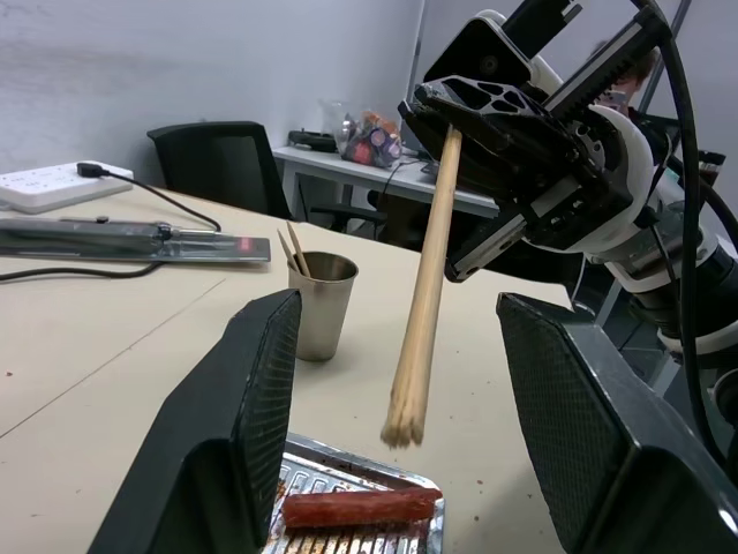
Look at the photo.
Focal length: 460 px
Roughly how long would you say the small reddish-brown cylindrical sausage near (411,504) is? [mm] 89
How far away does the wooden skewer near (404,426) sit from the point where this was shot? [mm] 70
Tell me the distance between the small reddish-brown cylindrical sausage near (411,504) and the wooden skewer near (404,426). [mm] 228
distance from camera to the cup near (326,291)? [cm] 38.4
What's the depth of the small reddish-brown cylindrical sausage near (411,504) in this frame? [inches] 10.5
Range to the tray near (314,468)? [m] 0.300
